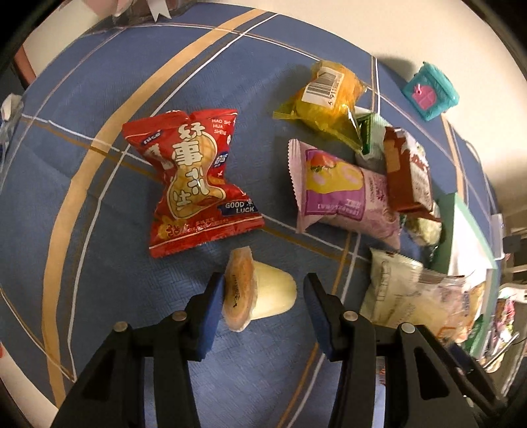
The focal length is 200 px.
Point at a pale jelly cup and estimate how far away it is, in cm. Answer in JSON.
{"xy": [263, 293], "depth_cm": 10.2}
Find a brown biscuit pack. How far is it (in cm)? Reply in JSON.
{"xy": [408, 171], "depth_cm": 11.3}
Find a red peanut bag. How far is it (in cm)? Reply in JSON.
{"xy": [194, 184], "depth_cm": 9.2}
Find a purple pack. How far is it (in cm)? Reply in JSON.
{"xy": [339, 194], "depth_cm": 11.3}
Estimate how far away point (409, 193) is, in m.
0.112
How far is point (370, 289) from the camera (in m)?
0.143
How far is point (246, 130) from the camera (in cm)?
14.8
